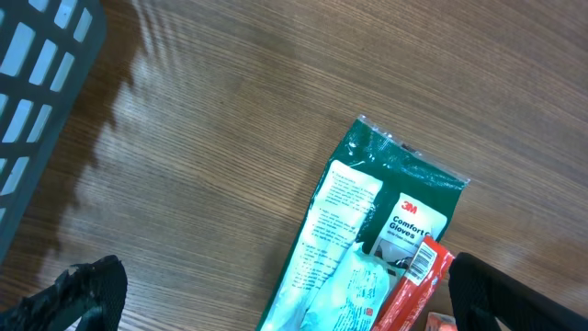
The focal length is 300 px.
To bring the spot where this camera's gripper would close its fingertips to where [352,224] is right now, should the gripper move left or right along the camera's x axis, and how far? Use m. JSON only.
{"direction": "right", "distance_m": 0.052}

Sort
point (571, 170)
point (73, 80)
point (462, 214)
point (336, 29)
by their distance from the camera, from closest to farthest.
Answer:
point (73, 80), point (336, 29), point (462, 214), point (571, 170)

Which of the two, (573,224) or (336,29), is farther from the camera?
(573,224)

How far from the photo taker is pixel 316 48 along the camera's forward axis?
0.905 ft

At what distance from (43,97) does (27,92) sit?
0.060ft

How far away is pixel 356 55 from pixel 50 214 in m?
0.30

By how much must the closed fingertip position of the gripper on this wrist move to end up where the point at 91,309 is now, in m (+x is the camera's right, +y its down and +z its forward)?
(-0.053, 0.004, -0.017)

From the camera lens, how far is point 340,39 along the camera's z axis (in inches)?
11.00

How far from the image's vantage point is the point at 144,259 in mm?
253

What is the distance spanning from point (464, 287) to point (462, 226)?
258 millimetres

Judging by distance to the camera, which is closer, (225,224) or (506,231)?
(225,224)

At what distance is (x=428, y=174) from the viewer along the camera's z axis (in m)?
0.29

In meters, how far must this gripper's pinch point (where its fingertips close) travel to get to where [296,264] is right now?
0.17

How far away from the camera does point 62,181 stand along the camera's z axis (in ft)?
0.79

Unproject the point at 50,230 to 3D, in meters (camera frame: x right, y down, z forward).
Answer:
(-0.200, 0.052, 0.241)

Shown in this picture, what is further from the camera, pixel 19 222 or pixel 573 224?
pixel 573 224

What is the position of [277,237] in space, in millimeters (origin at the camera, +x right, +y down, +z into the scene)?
(-17, 65, 272)

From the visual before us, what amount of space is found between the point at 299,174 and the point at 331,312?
119 millimetres

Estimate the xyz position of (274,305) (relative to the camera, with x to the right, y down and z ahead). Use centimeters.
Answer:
(-1.8, 11.8, 25.2)

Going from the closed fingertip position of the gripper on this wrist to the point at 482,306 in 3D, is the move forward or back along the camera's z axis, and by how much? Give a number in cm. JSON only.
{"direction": "back", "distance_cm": 2.2}

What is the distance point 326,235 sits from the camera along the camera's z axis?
0.26 meters

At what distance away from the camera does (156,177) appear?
254 millimetres

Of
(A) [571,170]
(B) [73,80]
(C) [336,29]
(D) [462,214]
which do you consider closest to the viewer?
(B) [73,80]

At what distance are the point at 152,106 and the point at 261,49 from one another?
4.19 inches

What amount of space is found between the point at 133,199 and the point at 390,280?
0.23 m

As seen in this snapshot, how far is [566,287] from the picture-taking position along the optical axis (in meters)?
0.33

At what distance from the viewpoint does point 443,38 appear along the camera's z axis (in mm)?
297
